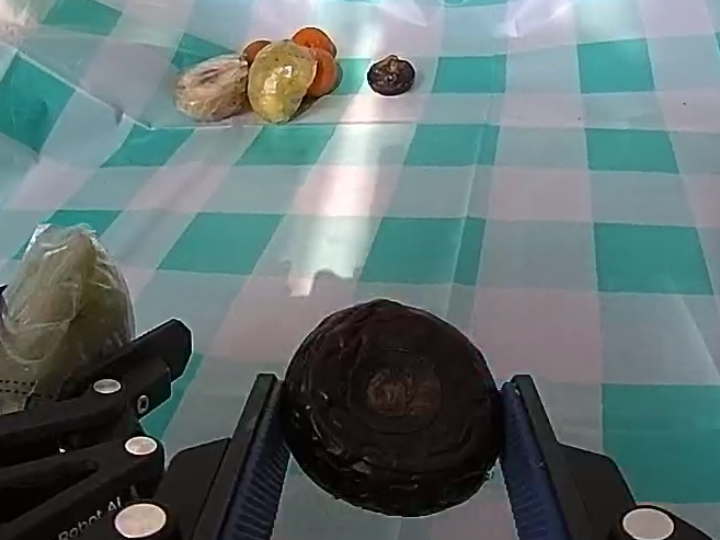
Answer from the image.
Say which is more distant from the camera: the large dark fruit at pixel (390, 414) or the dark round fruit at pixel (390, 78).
the dark round fruit

